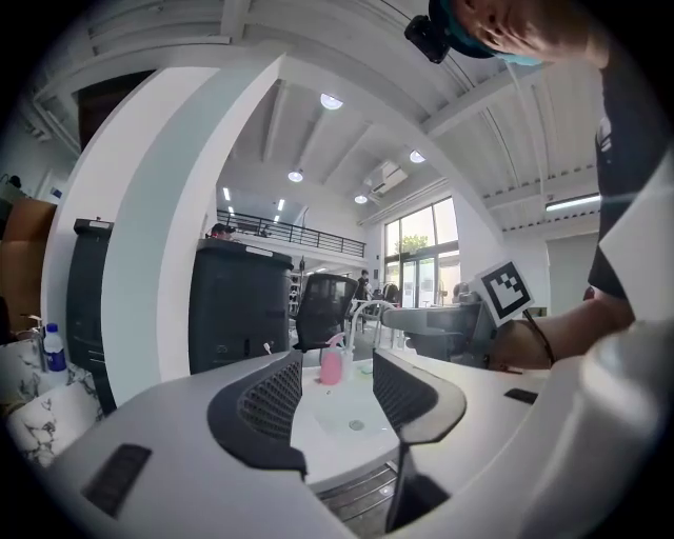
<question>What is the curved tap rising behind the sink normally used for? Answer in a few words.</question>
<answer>Dispensing running water</answer>
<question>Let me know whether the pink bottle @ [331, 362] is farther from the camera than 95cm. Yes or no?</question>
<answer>No</answer>
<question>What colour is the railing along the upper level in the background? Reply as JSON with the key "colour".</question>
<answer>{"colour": "black"}</answer>
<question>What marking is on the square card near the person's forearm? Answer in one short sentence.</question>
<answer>It has a black and white blocky square marker printed on it.</answer>
